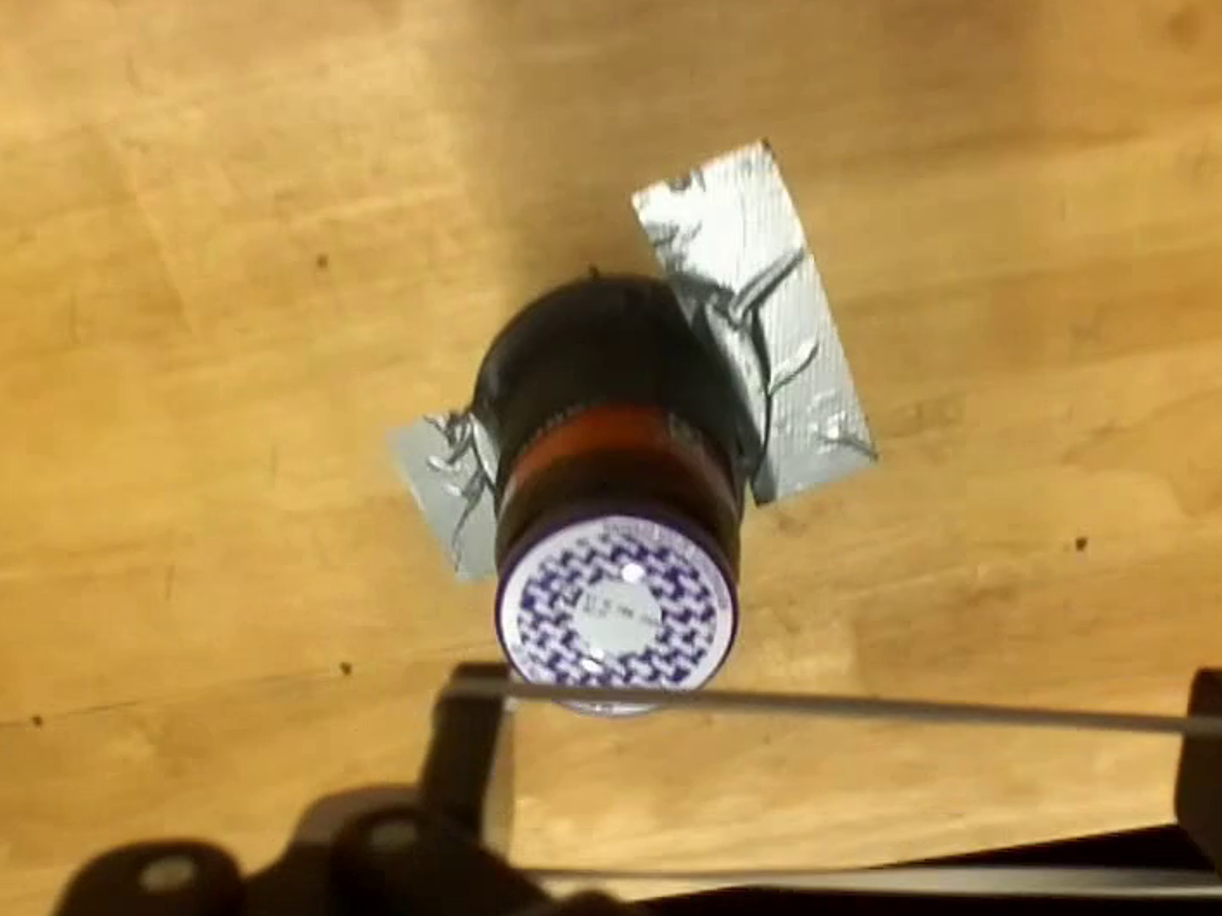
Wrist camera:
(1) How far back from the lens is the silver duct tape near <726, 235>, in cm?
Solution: Approx. 42.7cm
